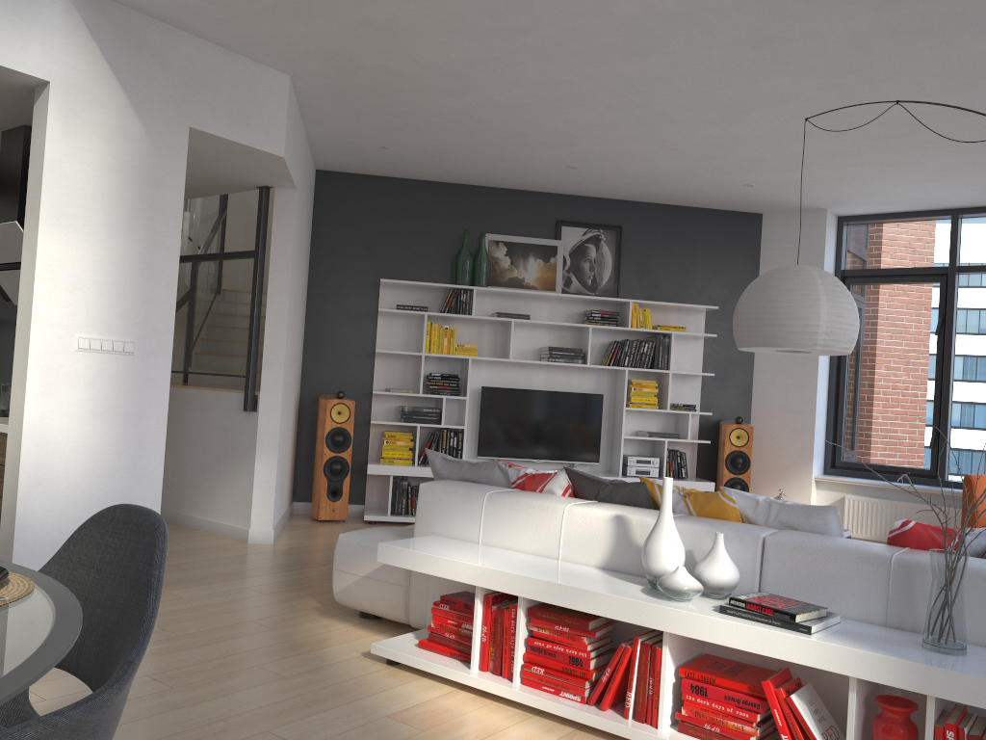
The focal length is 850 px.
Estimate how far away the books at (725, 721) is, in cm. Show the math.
Edge pixels: (675, 716), (776, 732)
True size ≈ 33.9 cm
Size in pixels = √((776 - 675)² + (732 - 716)²) = 102 px
Distance = focal length · true size / size in pixels = 850 · 33.9 / 102 = 282.5 cm
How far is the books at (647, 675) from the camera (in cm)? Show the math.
Edge pixels: (650, 642), (639, 721)
True size ≈ 28.0 cm
Size in pixels = √((650 - 639)² + (721 - 642)²) = 80 px
Distance = focal length · true size / size in pixels = 850 · 28.0 / 80 = 297.5 cm
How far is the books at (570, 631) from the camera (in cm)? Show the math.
Edge pixels: (528, 626), (614, 629)
True size ≈ 32.3 cm
Size in pixels = √((614 - 528)² + (629 - 626)²) = 86 px
Distance = focal length · true size / size in pixels = 850 · 32.3 / 86 = 319.2 cm
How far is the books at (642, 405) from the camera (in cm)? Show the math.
Edge pixels: (626, 405), (658, 406)
True size ≈ 28.6 cm
Size in pixels = √((658 - 626)² + (406 - 405)²) = 32 px
Distance = focal length · true size / size in pixels = 850 · 28.6 / 32 = 759.7 cm
